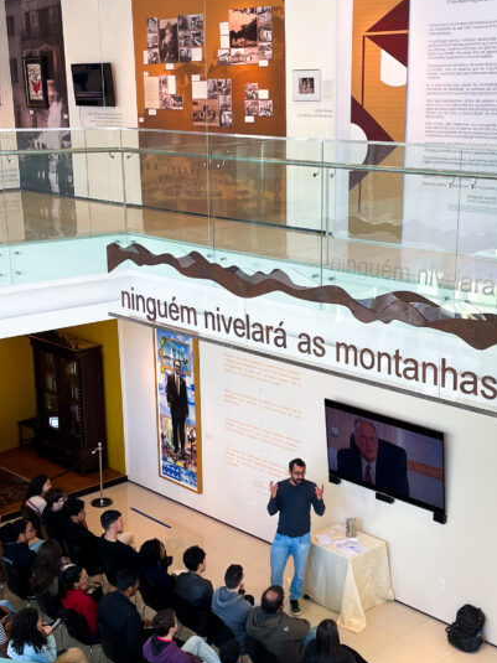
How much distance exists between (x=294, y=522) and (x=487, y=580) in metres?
1.75

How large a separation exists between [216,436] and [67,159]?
3.43m

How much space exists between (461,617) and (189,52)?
22.5ft

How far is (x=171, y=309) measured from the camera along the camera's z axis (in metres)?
7.27

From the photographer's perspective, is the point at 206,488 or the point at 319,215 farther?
the point at 206,488

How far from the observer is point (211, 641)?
21.7ft

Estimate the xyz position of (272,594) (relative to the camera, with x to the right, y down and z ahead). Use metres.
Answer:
(0.16, 1.81, 6.13)

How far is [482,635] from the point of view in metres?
7.41

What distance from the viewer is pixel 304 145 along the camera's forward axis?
655 cm

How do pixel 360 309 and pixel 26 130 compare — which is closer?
pixel 360 309

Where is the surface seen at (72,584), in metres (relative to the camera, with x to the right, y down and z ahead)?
(-1.34, 1.94, 6.94)

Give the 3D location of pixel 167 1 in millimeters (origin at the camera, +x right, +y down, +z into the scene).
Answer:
(-899, -3738, 10680)

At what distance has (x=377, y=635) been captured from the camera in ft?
24.9

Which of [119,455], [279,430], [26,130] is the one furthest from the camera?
[119,455]

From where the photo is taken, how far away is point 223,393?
954cm

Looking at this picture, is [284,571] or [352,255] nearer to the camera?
[352,255]

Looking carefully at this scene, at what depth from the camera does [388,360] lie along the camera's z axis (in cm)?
549

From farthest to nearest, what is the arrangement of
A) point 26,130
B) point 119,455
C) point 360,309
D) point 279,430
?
point 119,455
point 279,430
point 26,130
point 360,309

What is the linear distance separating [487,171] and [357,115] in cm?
348

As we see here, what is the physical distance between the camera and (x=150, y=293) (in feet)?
25.0

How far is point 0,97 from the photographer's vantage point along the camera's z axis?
42.3 feet

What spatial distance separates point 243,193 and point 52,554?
9.88 feet

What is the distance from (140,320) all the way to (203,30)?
4.19m
